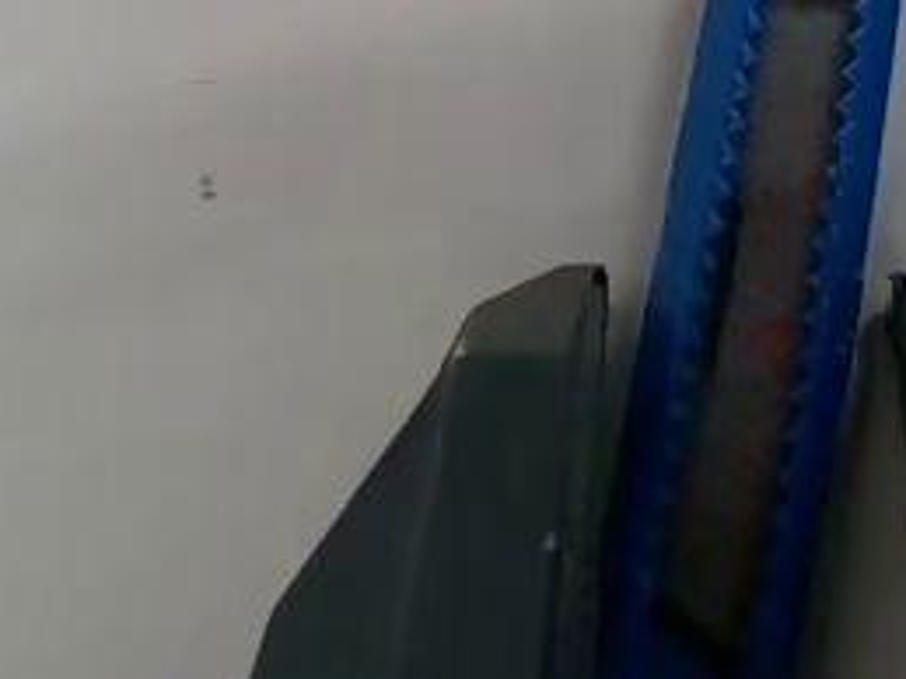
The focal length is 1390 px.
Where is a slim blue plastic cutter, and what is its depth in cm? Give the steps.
Location: (788, 190)
Endpoints: (665, 189), (869, 223)
Apparent size = √((869 - 665)² + (223 - 189)²) = 207 px
True size ≈ 1.4 cm
Depth = focal length · true size / apparent size = 1390 · 1.4 / 207 = 9.4 cm
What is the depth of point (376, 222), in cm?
9.8
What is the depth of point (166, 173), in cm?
10.0
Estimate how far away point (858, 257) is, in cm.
9.3
